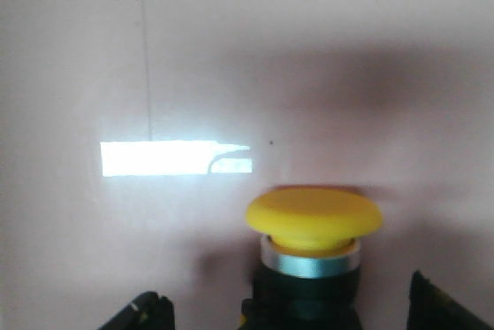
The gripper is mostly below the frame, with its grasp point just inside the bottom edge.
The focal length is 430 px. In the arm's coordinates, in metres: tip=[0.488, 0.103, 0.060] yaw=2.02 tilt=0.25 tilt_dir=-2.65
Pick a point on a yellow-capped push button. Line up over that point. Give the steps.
Yellow-capped push button: at (309, 221)
Going straight down, the gripper lands at: (291, 318)
Error right in the image ≈ 0.005 m
Error up in the image ≈ 0.026 m
Image right, in the arm's axes = (cos(yaw), sin(yaw)) = (cos(2.02), sin(2.02)) = (-0.434, 0.901)
Image up, in the arm's axes = (-sin(yaw), cos(yaw)) = (-0.901, -0.434)
Move = error right * image right + error up * image up = 0.005 * (-0.434, 0.901) + 0.026 * (-0.901, -0.434) = (-0.026, -0.007) m
New position = tip + move = (0.488, 0.103) + (-0.026, -0.007) = (0.462, 0.096) m
Distance to move = sqrt((-0.026)^2 + (-0.007)^2) = 0.027 m
Lined up already (within 0.02 m)? 0.027 >= 0.02, so no
